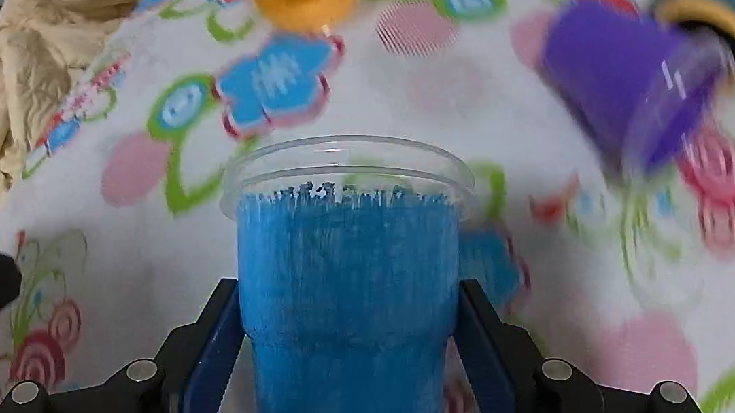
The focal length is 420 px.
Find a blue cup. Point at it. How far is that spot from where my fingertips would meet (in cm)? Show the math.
Where the fingertips would meet: pixel (351, 296), depth ≈ 12.9 cm
Blue cup: pixel (345, 224), depth ≈ 9.0 cm
Ahead = object depth - fingertip depth = 9.0 - 12.9 = -3.9 cm
Right of the fingertips ≈ -0.2 cm
Down from the fingertips ≈ -2.7 cm
Total distance = √(ahead² + right² + down²) = √((-3.9)² + (-0.2)² + (-2.7)²) = 4.7 cm
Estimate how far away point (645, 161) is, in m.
0.161
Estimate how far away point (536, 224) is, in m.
0.166
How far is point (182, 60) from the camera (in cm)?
28.6
